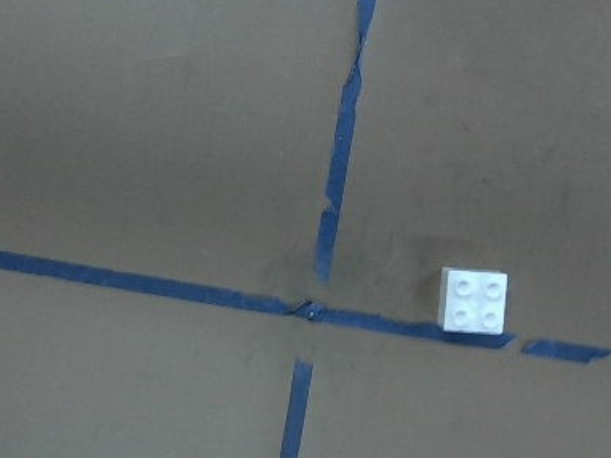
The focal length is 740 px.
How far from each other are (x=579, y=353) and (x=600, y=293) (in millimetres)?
35

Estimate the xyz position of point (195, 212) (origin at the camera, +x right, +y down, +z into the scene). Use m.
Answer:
(-0.061, -0.009, 0.414)

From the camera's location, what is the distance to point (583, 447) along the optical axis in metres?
0.422

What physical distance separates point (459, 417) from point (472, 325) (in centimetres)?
5.9

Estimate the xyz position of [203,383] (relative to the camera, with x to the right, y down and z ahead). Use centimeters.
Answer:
(-5.7, 8.7, 42.0)

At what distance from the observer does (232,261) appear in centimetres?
41.5

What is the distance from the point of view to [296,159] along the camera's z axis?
0.412 meters

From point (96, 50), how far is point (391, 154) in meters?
0.172

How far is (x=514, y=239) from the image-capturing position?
0.415 metres

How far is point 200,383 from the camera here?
0.420m

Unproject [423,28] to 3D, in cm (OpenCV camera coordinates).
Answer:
(6.5, -11.0, 40.7)

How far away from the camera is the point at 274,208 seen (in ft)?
1.357

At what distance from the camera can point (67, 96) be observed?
1.344 feet

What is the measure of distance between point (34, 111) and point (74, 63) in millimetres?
35

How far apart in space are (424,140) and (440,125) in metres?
0.012

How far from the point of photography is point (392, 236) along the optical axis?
16.32 inches

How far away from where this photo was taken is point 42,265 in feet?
1.364

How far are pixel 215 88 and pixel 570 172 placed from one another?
20.2 centimetres
